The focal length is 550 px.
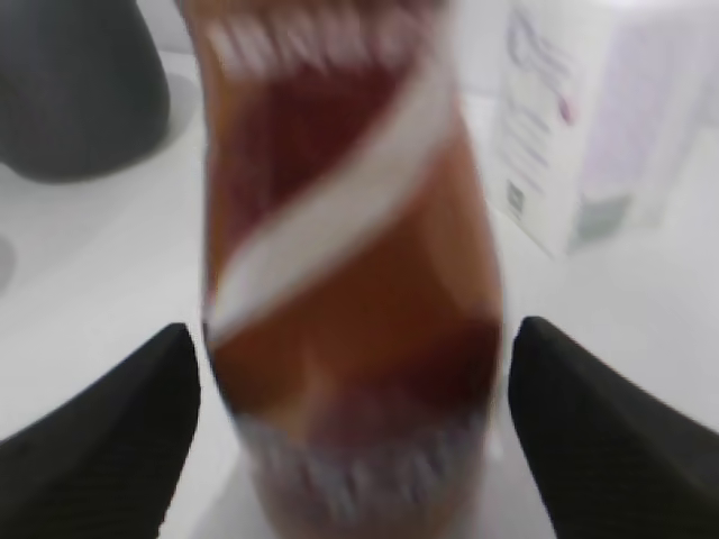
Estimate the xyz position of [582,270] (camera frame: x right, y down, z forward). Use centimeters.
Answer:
(7.5, 0.7, 18.7)

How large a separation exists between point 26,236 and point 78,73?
0.222 ft

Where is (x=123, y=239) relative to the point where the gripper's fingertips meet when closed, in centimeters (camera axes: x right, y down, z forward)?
(-9.1, -2.9, 9.3)

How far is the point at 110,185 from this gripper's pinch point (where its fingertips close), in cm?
17.0

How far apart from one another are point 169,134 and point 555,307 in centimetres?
19.4

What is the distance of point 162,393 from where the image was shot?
0.336ft

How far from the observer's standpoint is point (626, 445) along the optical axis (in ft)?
0.246

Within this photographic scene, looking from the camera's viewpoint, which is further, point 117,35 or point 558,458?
point 117,35

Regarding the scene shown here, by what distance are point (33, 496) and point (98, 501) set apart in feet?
0.056

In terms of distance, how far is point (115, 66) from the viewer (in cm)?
22.9

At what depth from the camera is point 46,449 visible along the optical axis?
0.246 feet

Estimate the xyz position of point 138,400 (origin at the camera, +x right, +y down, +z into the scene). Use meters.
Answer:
(-0.037, 0.025, 0.092)

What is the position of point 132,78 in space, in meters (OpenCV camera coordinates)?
(-0.097, -0.072, 0.234)

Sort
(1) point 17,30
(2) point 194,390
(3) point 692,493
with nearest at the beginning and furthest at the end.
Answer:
(3) point 692,493 → (2) point 194,390 → (1) point 17,30

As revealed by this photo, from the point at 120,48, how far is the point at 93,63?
0.013m

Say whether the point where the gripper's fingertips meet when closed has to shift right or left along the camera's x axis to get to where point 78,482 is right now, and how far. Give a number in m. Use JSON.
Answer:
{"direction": "left", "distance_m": 0.037}

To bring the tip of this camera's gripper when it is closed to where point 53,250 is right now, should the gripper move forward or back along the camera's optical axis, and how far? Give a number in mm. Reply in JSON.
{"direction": "forward", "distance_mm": 89}

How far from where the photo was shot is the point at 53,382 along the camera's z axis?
0.550 feet

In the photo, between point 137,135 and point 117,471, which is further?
point 137,135

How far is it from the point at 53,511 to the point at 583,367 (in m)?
0.081

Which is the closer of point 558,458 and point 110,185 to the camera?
point 558,458

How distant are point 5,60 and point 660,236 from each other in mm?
252

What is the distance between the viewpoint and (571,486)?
0.306ft

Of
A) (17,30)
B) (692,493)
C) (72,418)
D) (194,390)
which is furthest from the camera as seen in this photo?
(17,30)

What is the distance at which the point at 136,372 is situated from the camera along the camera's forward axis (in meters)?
0.097

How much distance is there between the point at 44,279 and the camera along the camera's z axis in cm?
19.8

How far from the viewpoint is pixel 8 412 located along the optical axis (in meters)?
0.164
